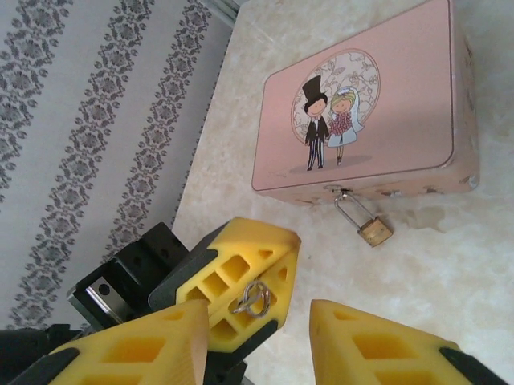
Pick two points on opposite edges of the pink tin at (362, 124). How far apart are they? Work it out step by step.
True size ≈ 18.5 cm
Opposite edges: (340, 43), (383, 195)
Size in the image = √((383 - 340)² + (195 - 43)²) = 158 px
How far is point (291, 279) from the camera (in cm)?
14.5
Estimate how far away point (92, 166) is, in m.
0.648
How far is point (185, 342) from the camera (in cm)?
6.7
